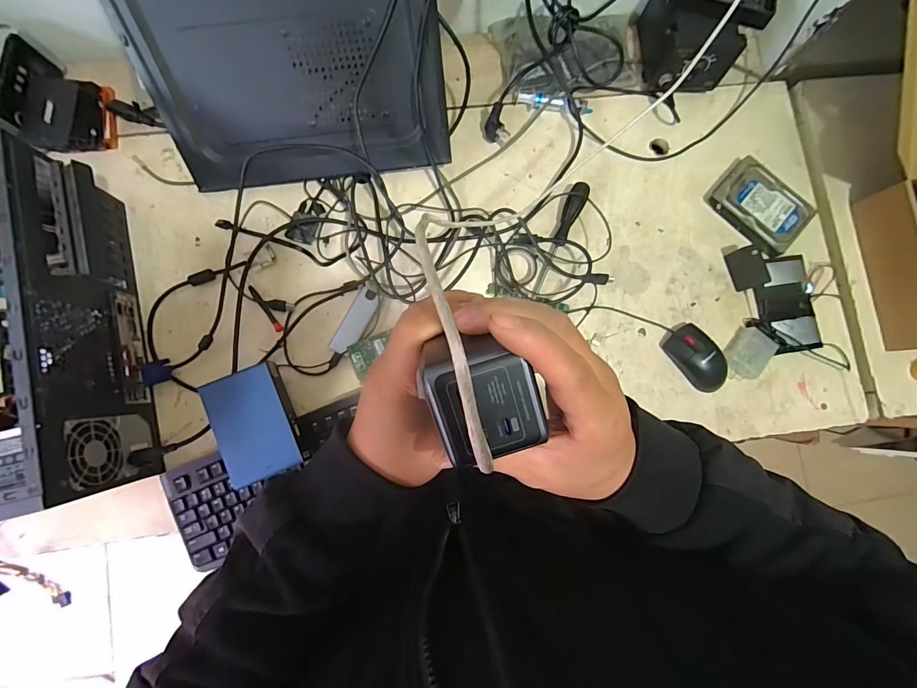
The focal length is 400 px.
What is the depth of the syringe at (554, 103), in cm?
64.8
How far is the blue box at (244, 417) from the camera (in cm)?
54.9
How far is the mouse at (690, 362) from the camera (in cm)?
62.5
